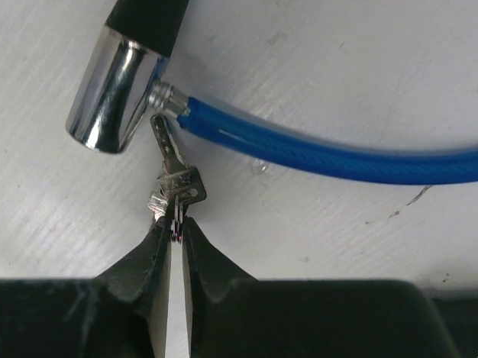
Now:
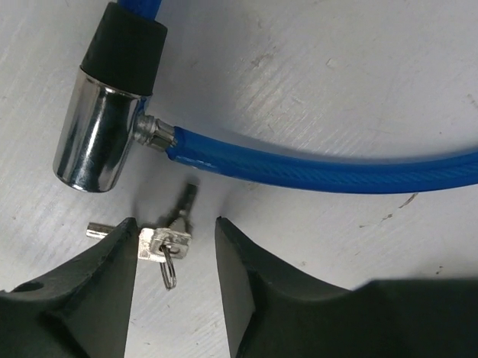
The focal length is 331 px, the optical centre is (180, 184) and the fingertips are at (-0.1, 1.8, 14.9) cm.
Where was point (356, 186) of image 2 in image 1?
[365, 173]
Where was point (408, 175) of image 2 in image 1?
[419, 167]
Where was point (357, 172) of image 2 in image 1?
[367, 160]
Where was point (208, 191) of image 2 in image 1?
[213, 175]
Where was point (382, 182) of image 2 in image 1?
[392, 172]
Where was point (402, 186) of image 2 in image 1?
[411, 177]
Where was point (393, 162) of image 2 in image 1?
[403, 155]
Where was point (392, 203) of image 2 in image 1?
[400, 199]
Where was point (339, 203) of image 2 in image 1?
[346, 195]
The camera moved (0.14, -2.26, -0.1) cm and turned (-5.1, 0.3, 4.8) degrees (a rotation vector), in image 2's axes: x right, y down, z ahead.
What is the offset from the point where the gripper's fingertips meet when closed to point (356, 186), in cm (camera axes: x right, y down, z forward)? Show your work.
In image 1: (365, 173)
Lens distortion: small
Corrected for the turn = (365, 173) rotated by (5.1, -0.3, -4.8) degrees = (362, 128)
Parallax in y = 128 - 186 = -58 px
Pixels from centre = 128 - 184 = -56 px
Depth = (focal length * move down - pixels from centre * move ahead) / parallax = (331 * (-2.26) - (-56) * (-0.1)) / (-58) = (-748.06 - 5.6) / (-58) = -753.66 / (-58) = 13.0 cm
Right of the camera = (x - centre x) * depth / focal length = (356 - 180) * 13.0 / 331 = 6.9 cm
Down from the camera = (y - centre y) * depth / focal length = (186 - 184) * 13.0 / 331 = 0.1 cm
From the fingertips = (right, down, depth) - fingertips = (6.9, 0.1, 13.0) - (-0.1, 1.8, 14.9) = (7.0, -1.7, -1.9) cm
Between the fingers? no
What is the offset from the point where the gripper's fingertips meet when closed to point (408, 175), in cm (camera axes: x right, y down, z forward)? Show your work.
In image 1: (419, 167)
Lens distortion: small
Corrected for the turn = (419, 167) rotated by (5.1, -0.3, -4.8) degrees = (416, 117)
Parallax in y = 117 - 175 = -58 px
Pixels from centre = 117 - 184 = -67 px
Depth = (focal length * move down - pixels from centre * move ahead) / parallax = (331 * (-2.26) - (-67) * (-0.1)) / (-58) = (-748.06 - 6.7) / (-58) = -754.76 / (-58) = 13.0 cm
Right of the camera ≈ 9.1 cm
Down from the camera ≈ -0.4 cm
From the fingertips = (right, down, depth) - fingertips = (9.1, -0.4, 13.0) - (-0.1, 1.8, 14.9) = (9.2, -2.2, -1.9) cm
Between the fingers? no
